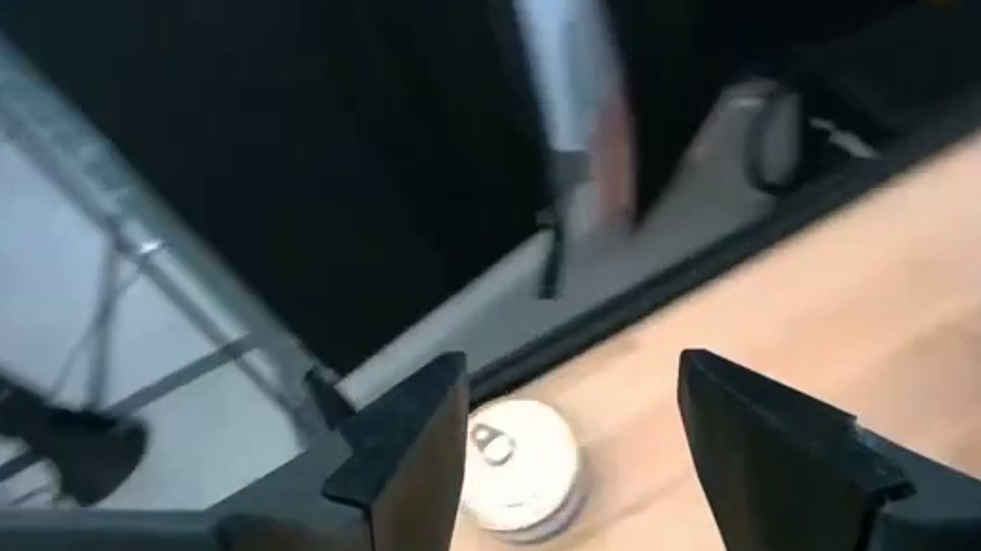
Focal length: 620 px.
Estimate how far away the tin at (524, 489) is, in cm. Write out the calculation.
Real size ≈ 8.7 cm
Edges: (524, 399), (524, 542)
Size in the image = 542 − 399 = 143 px
Distance from the camera = focal length × real size / size in the image = 620 × 8.7 / 143 = 37.7 cm
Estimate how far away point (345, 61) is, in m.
1.114
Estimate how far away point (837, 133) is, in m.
0.982
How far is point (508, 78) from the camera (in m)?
1.294
